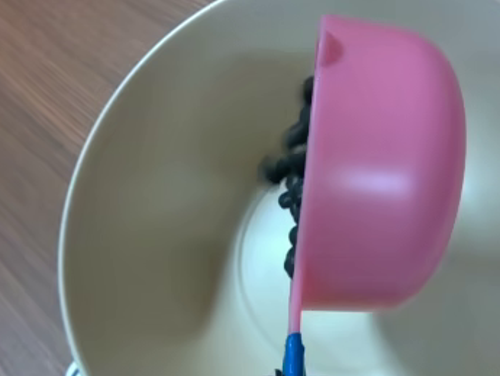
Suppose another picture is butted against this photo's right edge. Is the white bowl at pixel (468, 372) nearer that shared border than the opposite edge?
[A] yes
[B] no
A
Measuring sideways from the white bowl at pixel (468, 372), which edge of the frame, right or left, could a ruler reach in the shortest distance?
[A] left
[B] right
B
